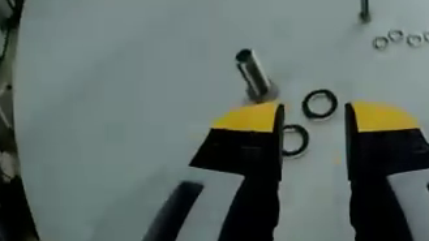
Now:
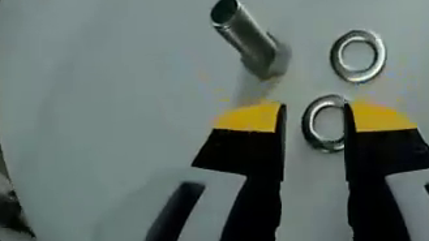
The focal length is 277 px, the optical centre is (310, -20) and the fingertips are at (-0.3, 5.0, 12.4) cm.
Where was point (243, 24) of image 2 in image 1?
[252, 67]
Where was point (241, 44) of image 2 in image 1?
[250, 80]
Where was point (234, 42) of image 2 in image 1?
[245, 77]
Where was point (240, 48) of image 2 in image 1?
[249, 82]
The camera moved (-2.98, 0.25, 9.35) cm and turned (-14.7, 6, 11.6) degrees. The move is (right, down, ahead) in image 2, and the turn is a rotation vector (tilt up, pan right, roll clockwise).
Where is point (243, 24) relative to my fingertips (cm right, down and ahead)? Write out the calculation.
Match in image 1: (252, 67)
Lens distortion: too large to triangulate
Depth by eye ~ 14.0 cm
Right of the camera = (x - centre x) * depth / focal length = (243 - 310) * 14.0 / 277 = -3.4 cm
Down from the camera = (y - centre y) * depth / focal length = (24 - (-20)) * 14.0 / 277 = 2.2 cm
Offset = (right, down, depth) - fingertips = (-3.4, 2.2, 14.0) - (-0.3, 5.0, 12.4) = (-3.1, -2.8, 1.6) cm
Is that point where the fingertips would close? no
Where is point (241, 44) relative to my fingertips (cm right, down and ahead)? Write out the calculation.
Match in image 1: (250, 80)
Lens distortion: too large to triangulate
Depth by eye ~ 14.7 cm
Right of the camera ~ -3.8 cm
Down from the camera ~ 3.6 cm
Offset = (right, down, depth) - fingertips = (-3.8, 3.6, 14.7) - (-0.3, 5.0, 12.4) = (-3.5, -1.4, 2.3) cm
Is that point where the fingertips would close? no
